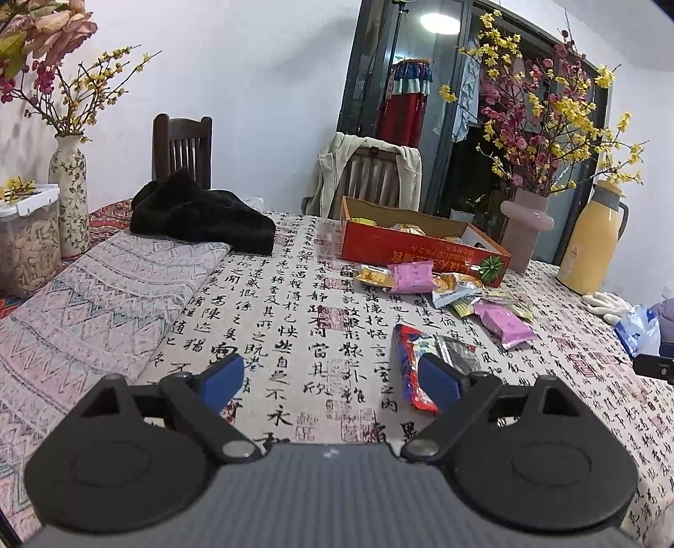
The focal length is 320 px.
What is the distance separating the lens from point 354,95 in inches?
69.58

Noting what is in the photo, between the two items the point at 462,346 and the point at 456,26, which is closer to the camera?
the point at 462,346

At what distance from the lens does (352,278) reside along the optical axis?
47.3 cm

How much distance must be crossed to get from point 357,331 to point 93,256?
36.1 centimetres

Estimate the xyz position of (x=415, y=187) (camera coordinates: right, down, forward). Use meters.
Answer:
(0.390, -0.433, 1.401)

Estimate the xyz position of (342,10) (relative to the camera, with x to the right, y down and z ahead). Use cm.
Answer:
(6.3, -170.8, 145.4)

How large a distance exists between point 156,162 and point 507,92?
0.94m

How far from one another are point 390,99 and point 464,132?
4.298 ft

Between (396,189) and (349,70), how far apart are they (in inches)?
37.56

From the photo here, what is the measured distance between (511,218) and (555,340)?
0.36 metres

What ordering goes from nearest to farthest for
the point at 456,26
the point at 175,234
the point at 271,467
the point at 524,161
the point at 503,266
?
the point at 271,467 → the point at 175,234 → the point at 503,266 → the point at 524,161 → the point at 456,26

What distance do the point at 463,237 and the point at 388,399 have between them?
57.6 centimetres

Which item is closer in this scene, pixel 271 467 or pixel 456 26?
pixel 271 467

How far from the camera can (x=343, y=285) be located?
446mm

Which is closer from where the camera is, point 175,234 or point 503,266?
point 175,234

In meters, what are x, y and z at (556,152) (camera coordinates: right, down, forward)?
(0.530, -0.302, 0.559)

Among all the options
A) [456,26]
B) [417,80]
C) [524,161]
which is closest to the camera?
[524,161]

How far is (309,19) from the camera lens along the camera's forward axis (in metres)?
1.44

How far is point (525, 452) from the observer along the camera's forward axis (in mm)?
51

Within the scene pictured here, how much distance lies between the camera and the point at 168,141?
2.510ft

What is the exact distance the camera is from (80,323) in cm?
24.2

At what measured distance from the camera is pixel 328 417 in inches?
9.09

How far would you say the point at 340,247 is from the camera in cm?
58.4
